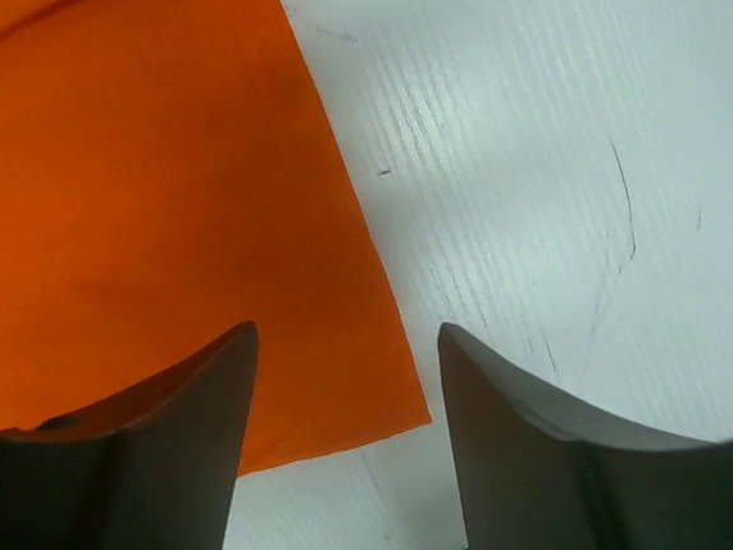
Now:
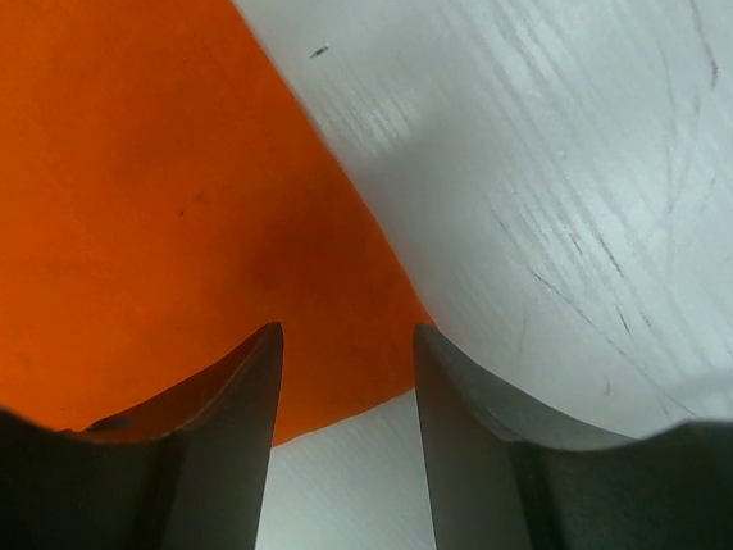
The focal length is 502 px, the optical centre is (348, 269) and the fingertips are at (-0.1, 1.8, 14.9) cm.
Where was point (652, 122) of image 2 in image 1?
[593, 272]
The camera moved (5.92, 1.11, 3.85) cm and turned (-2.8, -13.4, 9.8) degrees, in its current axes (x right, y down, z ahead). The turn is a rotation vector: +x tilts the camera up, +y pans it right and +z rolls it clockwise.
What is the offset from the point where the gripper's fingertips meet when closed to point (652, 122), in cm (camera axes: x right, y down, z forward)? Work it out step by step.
In image 1: (593, 272)
Lens distortion: small
With the camera's turn undone = (593, 272) rotated by (2.8, 13.4, -9.8) degrees = (755, 186)
Shift in x = 755 − 652 = 103 px
Pixels from centre = 755 − 348 = 407 px
Depth = (focal length × move right − pixels from centre × move ahead) ÷ shift = (502 × 5.92 − 407 × 3.85) ÷ 103 = (2971.84 − 1566.95) ÷ 103 = 1404.89 ÷ 103 = 13.6 cm
Right of the camera ≈ 8.4 cm
Down from the camera ≈ -4.0 cm
From the fingertips = (right, down, depth) − fingertips = (8.4, -4.0, 13.6) − (-0.1, 1.8, 14.9) = (8.5, -5.8, -1.3) cm
Between the fingers? no
